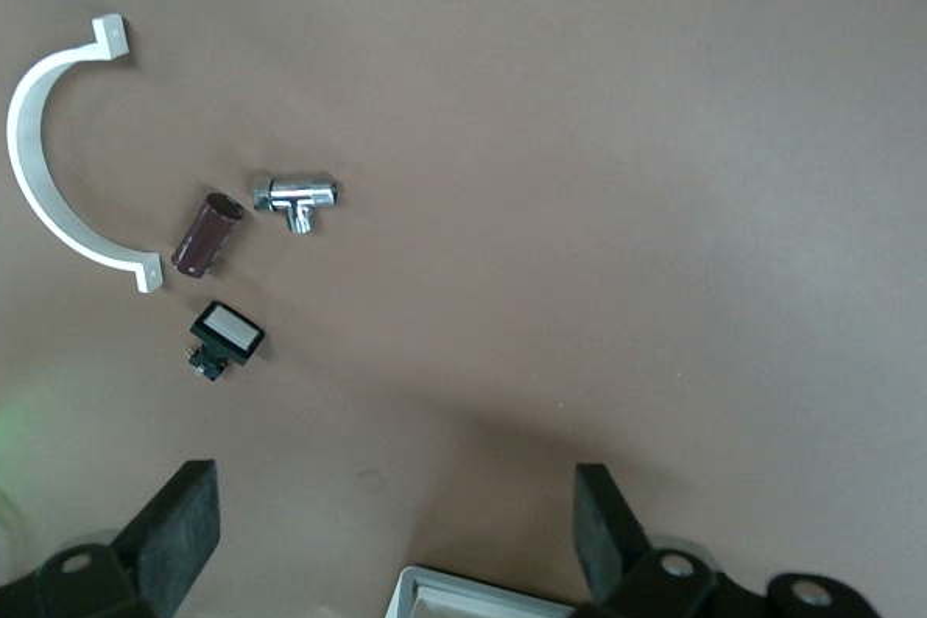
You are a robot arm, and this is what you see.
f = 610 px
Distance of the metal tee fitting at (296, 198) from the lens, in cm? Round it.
43 cm.

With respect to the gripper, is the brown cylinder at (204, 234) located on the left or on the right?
Left.

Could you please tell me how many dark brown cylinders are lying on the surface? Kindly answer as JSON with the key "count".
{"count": 1}

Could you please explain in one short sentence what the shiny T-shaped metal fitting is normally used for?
It is normally used to join three pipes or hoses together.

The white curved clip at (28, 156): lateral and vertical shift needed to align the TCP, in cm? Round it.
Left by 29 cm; up by 12 cm.

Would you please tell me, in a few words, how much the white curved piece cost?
Sorry, the photo can't show that.

